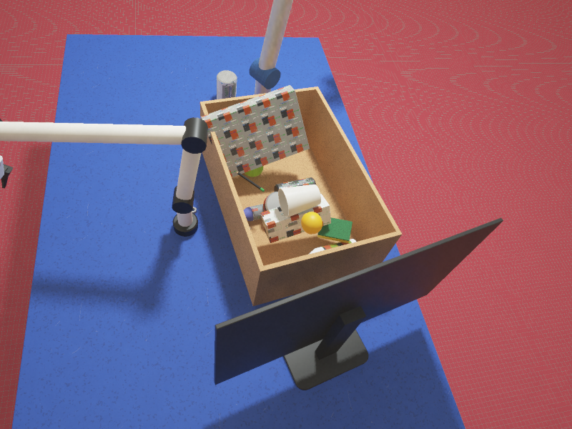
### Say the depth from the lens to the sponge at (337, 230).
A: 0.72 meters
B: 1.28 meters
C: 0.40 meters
B

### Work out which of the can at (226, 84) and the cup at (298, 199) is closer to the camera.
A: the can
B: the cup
B

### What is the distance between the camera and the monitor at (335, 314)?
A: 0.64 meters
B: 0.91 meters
B

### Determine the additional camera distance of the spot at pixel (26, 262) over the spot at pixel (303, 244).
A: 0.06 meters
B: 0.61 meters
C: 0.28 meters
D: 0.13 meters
B

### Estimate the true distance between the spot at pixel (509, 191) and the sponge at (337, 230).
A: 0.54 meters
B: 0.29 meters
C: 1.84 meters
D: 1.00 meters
C

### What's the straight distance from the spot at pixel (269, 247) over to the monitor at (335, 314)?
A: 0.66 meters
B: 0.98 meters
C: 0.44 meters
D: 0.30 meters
C

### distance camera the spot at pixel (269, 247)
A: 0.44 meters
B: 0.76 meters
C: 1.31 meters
C

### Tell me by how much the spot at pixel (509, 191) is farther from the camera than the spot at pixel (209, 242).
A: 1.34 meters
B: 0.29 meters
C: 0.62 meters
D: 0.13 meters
A

